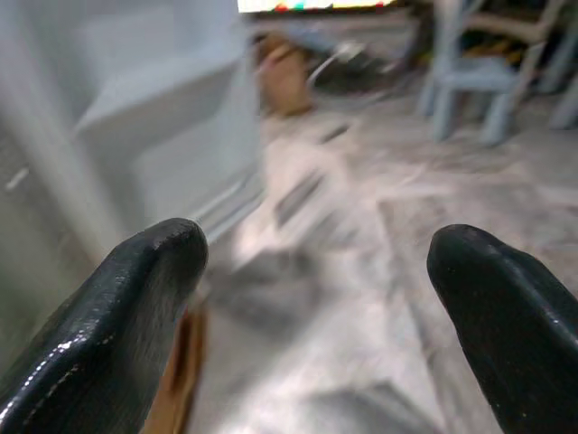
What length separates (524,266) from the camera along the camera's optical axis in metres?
0.07

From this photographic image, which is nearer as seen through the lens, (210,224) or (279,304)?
(210,224)

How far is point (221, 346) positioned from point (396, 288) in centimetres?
50.6

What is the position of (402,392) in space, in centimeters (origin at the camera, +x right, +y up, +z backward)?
(25.8, -41.2, -86.0)

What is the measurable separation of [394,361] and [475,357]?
2.995 ft

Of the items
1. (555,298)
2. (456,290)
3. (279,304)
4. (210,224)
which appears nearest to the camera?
(555,298)

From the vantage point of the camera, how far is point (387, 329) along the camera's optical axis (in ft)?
3.18

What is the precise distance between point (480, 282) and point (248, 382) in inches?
35.01

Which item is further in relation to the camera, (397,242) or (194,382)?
(397,242)

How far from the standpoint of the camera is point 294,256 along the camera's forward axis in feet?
3.78

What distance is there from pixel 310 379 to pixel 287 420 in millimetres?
103

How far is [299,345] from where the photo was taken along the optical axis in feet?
3.06

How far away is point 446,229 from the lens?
0.332ft

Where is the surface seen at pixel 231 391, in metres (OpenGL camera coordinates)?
(-0.139, -0.408, -0.858)

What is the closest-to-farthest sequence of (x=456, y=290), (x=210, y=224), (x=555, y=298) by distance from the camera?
(x=555, y=298) → (x=456, y=290) → (x=210, y=224)

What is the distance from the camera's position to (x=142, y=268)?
0.07 m

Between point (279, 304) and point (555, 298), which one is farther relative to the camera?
point (279, 304)

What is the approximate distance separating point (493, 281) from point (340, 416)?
87.1 centimetres

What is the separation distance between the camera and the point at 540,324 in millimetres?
64

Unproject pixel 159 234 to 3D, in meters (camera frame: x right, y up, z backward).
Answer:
(-0.029, -0.004, -0.082)

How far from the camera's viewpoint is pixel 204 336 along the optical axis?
94.4 cm

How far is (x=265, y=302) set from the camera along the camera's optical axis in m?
1.02
